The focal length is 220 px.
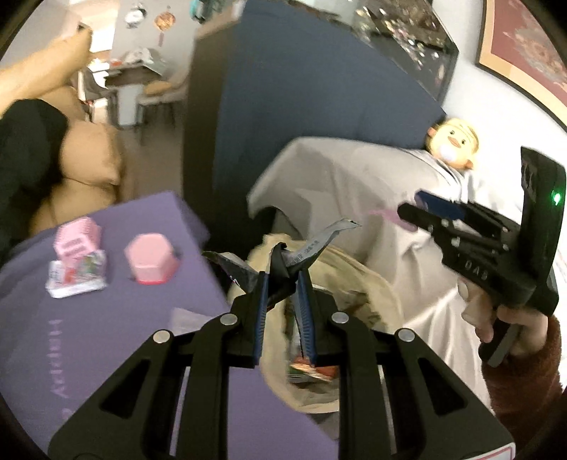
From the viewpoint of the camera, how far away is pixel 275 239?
0.977 feet

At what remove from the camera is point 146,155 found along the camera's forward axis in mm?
1566

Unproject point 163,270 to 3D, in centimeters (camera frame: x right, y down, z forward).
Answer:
(-14.7, 5.5, 23.9)

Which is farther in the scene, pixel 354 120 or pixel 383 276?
pixel 354 120

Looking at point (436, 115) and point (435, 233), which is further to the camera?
point (436, 115)

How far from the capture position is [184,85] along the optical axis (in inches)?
60.36

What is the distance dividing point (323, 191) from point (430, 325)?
353 mm

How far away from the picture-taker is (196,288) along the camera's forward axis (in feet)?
0.82

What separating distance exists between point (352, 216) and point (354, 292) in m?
0.12

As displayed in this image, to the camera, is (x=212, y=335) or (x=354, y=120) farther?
(x=354, y=120)

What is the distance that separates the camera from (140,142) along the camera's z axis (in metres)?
1.73

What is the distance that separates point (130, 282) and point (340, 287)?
311mm

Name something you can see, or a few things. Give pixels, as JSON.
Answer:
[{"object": "purple tablecloth", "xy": [106, 354]}]

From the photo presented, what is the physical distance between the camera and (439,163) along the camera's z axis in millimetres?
628

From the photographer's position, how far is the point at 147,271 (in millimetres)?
225

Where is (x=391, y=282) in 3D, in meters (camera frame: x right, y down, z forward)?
(0.180, 0.093, 0.314)

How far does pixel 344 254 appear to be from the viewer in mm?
343

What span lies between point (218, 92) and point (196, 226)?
286 mm
